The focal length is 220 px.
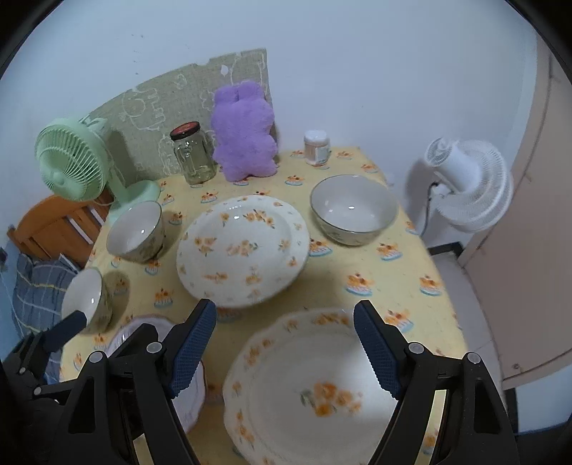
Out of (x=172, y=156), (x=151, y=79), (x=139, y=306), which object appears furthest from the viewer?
(x=172, y=156)

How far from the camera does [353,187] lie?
1.105 feet

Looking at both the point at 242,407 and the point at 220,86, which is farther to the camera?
the point at 220,86

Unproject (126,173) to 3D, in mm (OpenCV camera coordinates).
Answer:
(-465, -211, 501)

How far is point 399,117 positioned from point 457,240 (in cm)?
95.2

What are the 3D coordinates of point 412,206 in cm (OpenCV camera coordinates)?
(49.8, -15.0, 74.6)

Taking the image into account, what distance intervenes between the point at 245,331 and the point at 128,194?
469mm

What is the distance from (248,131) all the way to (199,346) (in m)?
0.415

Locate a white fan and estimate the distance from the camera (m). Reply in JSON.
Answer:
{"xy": [468, 186], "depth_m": 0.420}

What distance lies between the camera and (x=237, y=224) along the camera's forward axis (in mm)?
373

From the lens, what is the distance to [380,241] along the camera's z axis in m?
0.336

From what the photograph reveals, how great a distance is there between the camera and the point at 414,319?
248 millimetres

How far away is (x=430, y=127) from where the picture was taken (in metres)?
0.488

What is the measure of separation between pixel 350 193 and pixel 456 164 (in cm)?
33.2

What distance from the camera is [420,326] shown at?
9.49 inches

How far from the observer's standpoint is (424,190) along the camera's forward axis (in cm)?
68.8

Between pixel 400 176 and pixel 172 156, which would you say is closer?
pixel 172 156

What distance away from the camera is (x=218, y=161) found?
0.443 metres
